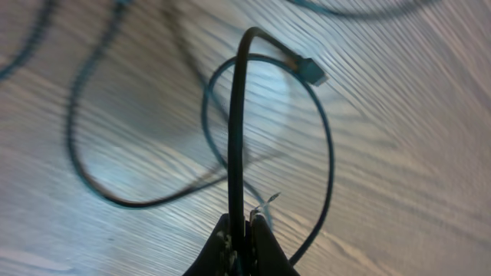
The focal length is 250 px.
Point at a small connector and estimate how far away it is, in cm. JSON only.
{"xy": [309, 70], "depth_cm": 20.8}
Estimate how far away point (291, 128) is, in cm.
22.6
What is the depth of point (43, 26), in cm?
16.7
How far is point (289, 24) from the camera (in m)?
0.192
